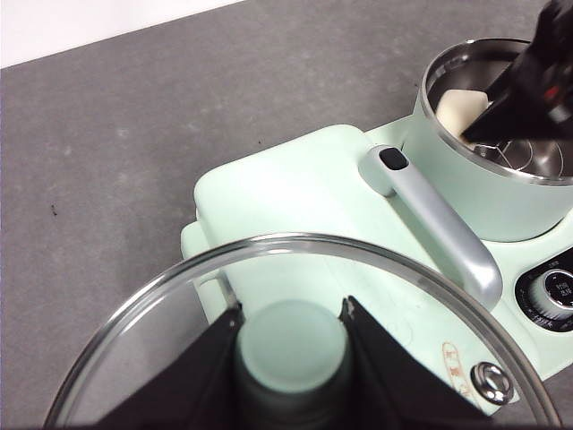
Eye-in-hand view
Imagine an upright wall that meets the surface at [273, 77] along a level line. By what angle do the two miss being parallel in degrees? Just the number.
90

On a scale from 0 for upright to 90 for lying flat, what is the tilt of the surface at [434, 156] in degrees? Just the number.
0

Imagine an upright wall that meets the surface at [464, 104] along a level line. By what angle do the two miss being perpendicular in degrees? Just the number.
9

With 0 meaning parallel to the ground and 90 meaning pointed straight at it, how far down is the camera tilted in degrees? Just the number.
57

